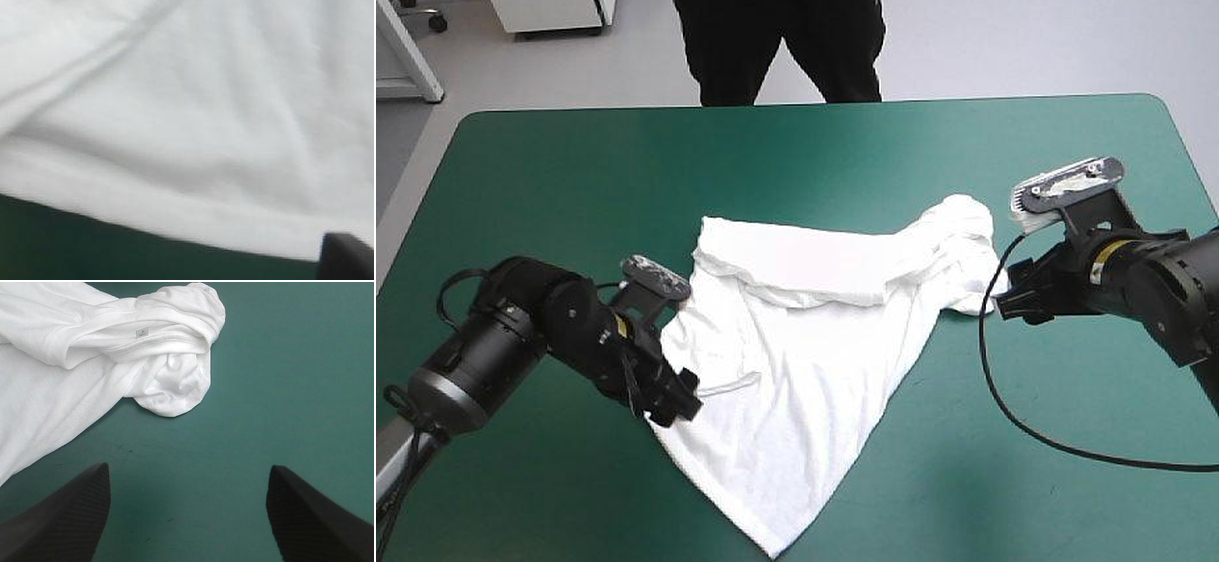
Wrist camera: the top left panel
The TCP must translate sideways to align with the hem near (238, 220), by 1.6 inches right.
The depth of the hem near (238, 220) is 9.5 inches.
